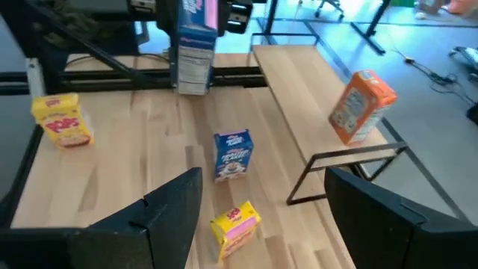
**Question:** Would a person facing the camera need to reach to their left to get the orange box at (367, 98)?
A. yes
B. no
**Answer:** A.

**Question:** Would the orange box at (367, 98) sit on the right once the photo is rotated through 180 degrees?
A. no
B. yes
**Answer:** A.

